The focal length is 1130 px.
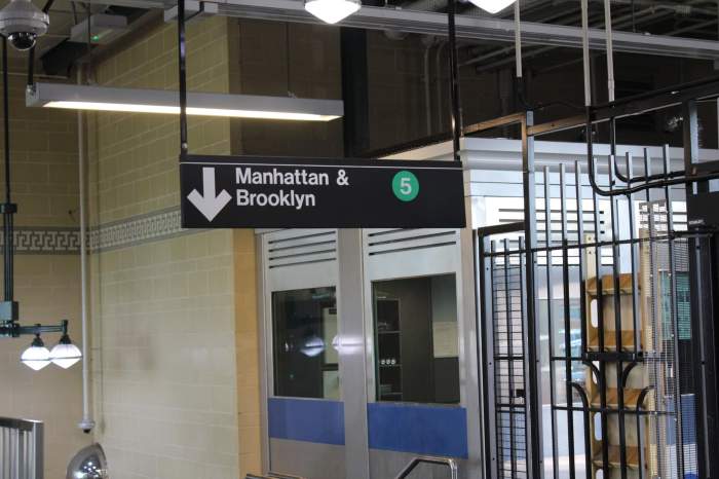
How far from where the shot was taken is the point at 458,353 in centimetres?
683

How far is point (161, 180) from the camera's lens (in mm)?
9891

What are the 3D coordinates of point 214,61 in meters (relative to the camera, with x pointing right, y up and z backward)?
(-1.16, 1.42, -8.98)

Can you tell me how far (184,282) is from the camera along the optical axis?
9.48m

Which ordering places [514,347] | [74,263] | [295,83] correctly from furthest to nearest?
[74,263] > [295,83] > [514,347]

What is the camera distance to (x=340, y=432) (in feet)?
26.1

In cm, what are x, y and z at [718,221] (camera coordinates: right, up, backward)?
(133, 7, -417)

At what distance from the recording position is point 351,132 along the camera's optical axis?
8.45m

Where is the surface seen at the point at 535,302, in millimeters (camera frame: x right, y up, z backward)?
(843, -302, -5391)

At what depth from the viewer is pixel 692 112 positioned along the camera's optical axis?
14.6 feet

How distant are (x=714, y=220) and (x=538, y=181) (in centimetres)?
286

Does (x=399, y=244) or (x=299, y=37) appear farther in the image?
(x=299, y=37)

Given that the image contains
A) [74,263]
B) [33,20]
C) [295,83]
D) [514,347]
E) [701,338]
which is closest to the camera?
[701,338]

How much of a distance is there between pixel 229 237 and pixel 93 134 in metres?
3.16

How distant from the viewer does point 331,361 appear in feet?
26.6

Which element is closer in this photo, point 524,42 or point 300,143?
point 524,42

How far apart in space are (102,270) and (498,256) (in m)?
5.91

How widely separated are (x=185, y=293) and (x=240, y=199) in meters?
4.62

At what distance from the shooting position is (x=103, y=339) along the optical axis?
11.0 meters

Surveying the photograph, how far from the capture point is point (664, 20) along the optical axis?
9008 millimetres

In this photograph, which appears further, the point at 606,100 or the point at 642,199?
the point at 606,100

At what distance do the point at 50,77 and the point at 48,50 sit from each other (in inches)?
13.7

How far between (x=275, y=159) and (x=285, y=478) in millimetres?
2049
